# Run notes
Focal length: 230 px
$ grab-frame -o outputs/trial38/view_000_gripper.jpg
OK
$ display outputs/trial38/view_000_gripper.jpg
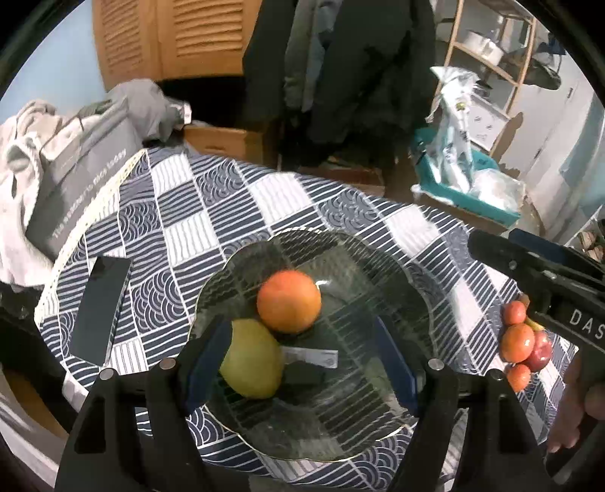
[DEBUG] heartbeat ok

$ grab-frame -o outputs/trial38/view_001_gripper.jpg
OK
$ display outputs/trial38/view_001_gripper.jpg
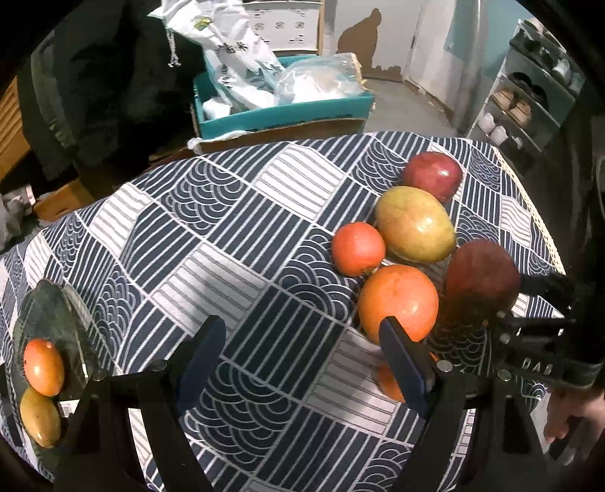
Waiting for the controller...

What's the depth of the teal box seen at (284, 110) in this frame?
13.7 inches.
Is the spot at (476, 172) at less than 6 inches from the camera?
Nope.
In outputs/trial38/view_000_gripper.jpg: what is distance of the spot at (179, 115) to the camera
23.8 inches.
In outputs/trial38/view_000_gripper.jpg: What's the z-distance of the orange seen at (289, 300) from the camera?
8.6 inches.
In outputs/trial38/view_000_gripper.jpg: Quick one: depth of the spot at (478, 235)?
4.3 inches.
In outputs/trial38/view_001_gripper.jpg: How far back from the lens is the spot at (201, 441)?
4.7 inches.
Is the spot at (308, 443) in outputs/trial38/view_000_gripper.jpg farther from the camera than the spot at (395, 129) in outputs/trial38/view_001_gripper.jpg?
Nope.
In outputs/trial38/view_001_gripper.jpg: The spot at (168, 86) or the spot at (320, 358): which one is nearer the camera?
The spot at (320, 358).
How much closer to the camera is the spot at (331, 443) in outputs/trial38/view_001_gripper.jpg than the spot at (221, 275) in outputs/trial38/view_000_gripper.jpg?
5.6 inches.
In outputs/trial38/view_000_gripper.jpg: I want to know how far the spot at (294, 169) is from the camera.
31.3 inches.
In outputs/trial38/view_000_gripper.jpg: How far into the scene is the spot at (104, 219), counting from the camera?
11.1 inches.
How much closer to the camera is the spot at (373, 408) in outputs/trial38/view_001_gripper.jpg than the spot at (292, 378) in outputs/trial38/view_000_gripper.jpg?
2.8 inches.
